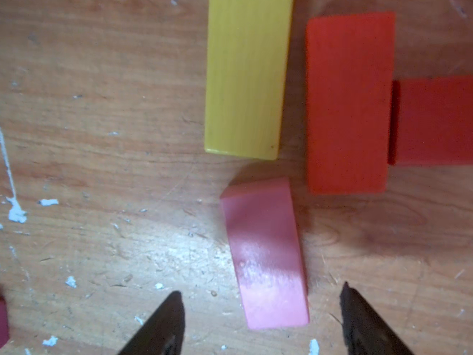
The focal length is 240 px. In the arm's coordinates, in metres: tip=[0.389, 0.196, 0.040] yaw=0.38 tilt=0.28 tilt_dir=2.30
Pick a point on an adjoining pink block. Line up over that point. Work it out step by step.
Adjoining pink block: at (257, 204)
Spot straight below the gripper: (268, 282)
Offset right in the picture ~ -0.005 m
Offset up in the picture ~ 0.034 m
Picture right, in the arm's axes = (cos(yaw), sin(yaw)) = (cos(0.38), sin(0.38)) = (0.929, 0.371)
Picture up, in the arm's axes = (-sin(yaw), cos(yaw)) = (-0.371, 0.929)
Move = offset right * picture right + offset up * picture up = -0.005 * (0.929, 0.371) + 0.034 * (-0.371, 0.929) = (-0.017, 0.030) m
Target = tip + move = (0.389, 0.196) + (-0.017, 0.030) = (0.372, 0.226) m
Length of the move = sqrt((-0.017)**2 + 0.030**2) = 0.034 m
Lined up before the move (within 0.02 m)? 0.034 >= 0.02, so no
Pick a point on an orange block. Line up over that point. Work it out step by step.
Orange block: at (350, 42)
Spot straight below the gripper: (268, 282)
Offset right in the picture ~ 0.029 m
Offset up in the picture ~ 0.092 m
Picture right, in the arm's axes = (cos(yaw), sin(yaw)) = (cos(0.38), sin(0.38)) = (0.929, 0.371)
Picture up, in the arm's axes = (-sin(yaw), cos(yaw)) = (-0.371, 0.929)
Move = offset right * picture right + offset up * picture up = 0.029 * (0.929, 0.371) + 0.092 * (-0.371, 0.929) = (-0.007, 0.096) m
Target = tip + move = (0.389, 0.196) + (-0.007, 0.096) = (0.382, 0.292) m
Length of the move = sqrt((-0.007)**2 + 0.096**2) = 0.096 m
Lined up before the move (within 0.02 m)? 0.096 >= 0.02, so no
